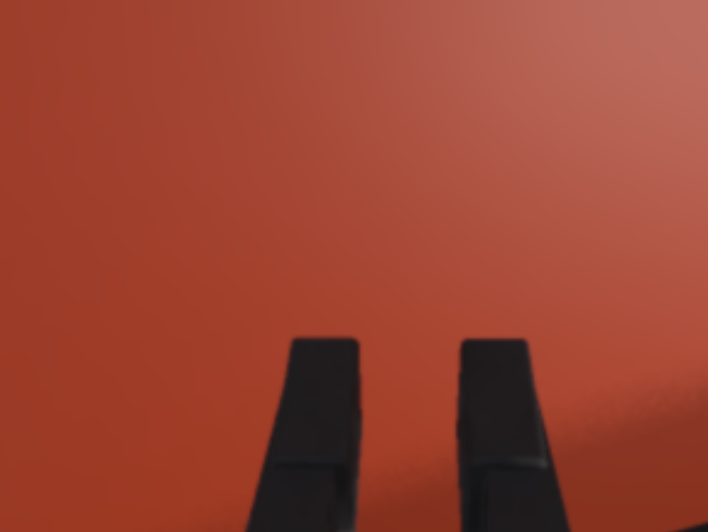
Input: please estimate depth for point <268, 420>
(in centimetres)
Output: Approx. 48.3 centimetres.
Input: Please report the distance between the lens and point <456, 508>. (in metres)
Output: Approx. 0.517 metres.
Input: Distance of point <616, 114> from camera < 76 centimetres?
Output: Yes.
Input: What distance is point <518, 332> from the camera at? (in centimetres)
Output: Approx. 45.4 centimetres.
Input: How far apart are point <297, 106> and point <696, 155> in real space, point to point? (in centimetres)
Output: Approx. 18.5 centimetres.
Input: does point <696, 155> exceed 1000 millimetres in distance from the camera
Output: No.
